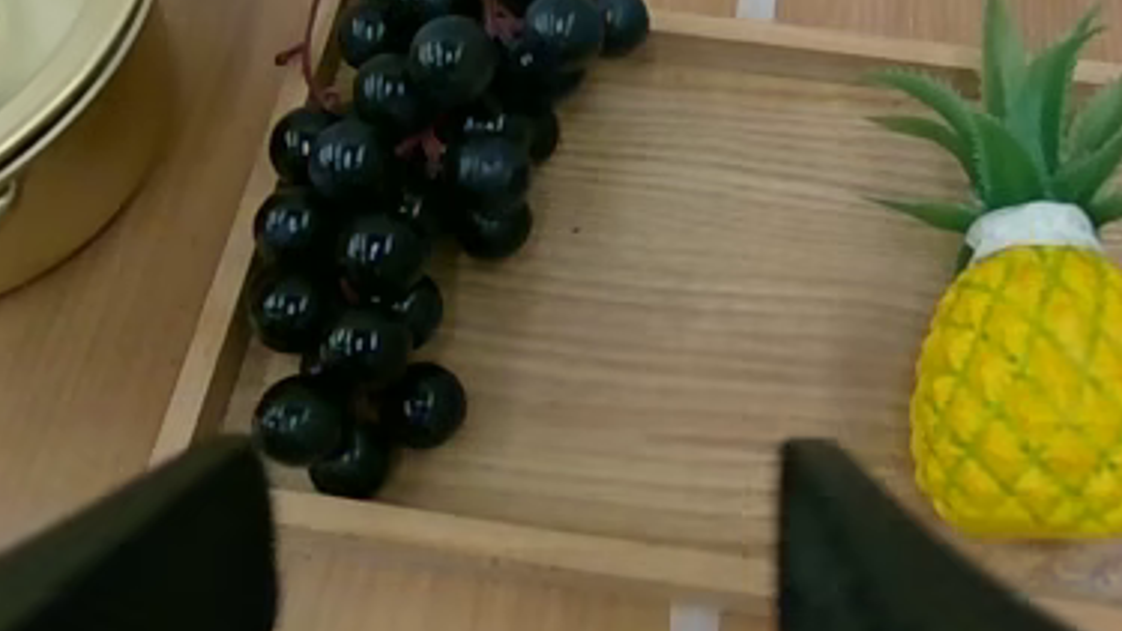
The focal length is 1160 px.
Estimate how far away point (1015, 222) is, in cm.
26.8
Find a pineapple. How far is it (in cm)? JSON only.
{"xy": [1042, 393], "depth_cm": 23.9}
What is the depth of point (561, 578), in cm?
27.4
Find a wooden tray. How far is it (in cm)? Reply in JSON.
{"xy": [710, 303], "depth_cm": 31.1}
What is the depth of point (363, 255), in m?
0.27
